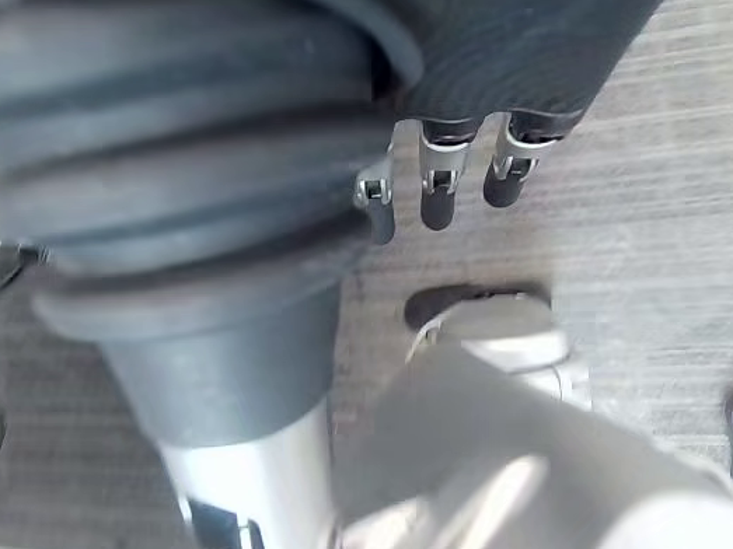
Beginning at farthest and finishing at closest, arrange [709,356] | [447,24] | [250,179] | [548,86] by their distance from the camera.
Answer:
[709,356]
[548,86]
[447,24]
[250,179]

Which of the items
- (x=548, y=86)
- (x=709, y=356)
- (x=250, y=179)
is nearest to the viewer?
(x=250, y=179)

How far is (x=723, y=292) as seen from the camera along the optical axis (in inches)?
21.33

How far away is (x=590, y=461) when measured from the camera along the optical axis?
11.0 cm

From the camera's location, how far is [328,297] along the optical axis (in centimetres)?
6.6

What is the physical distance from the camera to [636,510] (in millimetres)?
95

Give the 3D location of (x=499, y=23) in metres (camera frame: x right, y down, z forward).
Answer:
(0.024, -0.045, 0.075)

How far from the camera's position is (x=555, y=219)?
56.0 cm

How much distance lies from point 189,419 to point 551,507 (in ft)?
0.308

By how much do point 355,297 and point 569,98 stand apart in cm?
50.9

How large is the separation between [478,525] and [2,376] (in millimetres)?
860

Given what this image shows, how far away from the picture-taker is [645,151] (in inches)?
21.20

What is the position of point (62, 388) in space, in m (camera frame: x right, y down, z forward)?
(-0.486, 0.183, 0.671)

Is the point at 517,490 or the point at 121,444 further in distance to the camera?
the point at 121,444

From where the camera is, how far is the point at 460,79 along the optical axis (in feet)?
0.296

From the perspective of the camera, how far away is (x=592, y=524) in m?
0.097

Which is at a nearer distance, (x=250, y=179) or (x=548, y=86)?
(x=250, y=179)

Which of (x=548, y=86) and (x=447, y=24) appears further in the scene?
(x=548, y=86)

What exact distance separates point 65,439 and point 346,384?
47.0 centimetres

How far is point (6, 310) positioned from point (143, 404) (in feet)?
2.740

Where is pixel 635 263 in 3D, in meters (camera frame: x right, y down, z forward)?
(0.347, -0.014, 0.553)

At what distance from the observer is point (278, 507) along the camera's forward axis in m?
0.067
